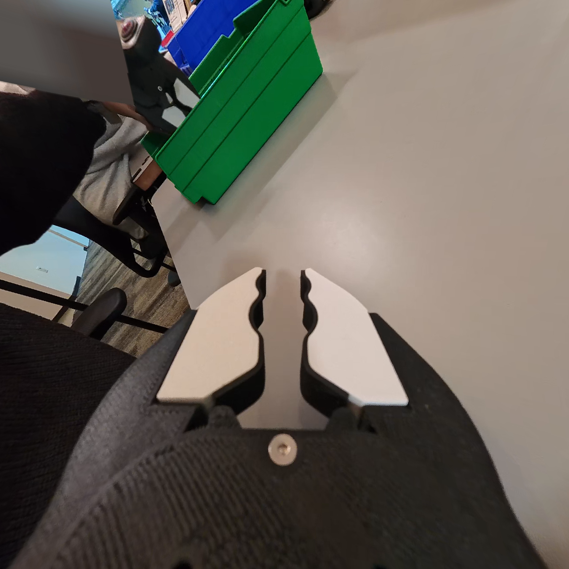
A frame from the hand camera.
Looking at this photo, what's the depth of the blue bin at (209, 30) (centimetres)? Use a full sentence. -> Relative to the camera, the blue bin at (209, 30) sits at a depth of 58.1 cm.
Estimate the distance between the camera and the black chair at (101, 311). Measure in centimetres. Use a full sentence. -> In this image, the depth of the black chair at (101, 311) is roughly 36.6 cm.
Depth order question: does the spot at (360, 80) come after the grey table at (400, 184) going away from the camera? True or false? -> true
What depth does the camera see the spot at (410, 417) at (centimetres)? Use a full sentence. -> Measured from the camera, the spot at (410, 417) is 6.1 cm away.
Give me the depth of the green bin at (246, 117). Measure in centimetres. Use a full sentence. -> The green bin at (246, 117) sits 33.8 cm from the camera.
